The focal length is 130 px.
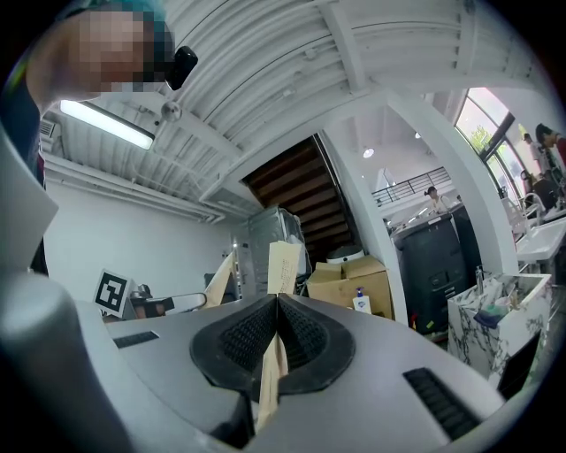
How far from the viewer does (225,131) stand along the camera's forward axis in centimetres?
134.7

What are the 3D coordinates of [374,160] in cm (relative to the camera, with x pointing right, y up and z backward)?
(407.4, 291.2, -484.4)

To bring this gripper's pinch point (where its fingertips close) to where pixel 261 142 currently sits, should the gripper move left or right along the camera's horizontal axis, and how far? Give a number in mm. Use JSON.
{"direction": "left", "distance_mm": 238}

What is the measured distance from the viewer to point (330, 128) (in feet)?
4.163

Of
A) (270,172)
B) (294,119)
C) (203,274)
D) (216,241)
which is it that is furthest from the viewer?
(216,241)

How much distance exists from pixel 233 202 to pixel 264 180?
899 millimetres

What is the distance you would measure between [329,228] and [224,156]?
221.7 cm

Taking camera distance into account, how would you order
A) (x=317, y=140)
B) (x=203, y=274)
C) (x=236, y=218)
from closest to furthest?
(x=317, y=140) < (x=203, y=274) < (x=236, y=218)

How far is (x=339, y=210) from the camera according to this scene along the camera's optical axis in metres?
2.185

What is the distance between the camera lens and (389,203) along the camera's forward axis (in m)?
4.872

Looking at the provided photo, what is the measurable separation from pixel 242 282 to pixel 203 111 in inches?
118.47

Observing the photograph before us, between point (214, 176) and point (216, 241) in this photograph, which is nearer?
point (214, 176)

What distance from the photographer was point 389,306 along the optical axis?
0.591m

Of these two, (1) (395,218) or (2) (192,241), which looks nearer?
(2) (192,241)

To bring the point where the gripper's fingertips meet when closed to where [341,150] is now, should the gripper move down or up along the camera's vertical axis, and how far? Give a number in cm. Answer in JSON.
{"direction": "up", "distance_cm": 80.4}

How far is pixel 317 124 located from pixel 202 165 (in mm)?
1650

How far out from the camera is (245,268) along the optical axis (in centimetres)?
289.0

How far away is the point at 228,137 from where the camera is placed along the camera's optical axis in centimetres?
143.5

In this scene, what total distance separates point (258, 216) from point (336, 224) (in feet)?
5.125

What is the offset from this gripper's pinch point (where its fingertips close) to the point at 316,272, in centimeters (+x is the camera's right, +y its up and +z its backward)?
(33.9, -38.9, -113.2)

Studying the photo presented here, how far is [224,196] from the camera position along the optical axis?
238.2 cm

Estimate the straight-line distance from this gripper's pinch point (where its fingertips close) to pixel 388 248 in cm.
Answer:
106.7

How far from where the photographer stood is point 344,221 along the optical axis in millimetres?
2308

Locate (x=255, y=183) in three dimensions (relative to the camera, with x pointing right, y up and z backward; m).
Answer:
(-0.433, 0.694, -2.072)

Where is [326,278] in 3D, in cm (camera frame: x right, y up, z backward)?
(38.0, -43.9, -106.1)

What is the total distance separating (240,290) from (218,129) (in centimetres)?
291.1
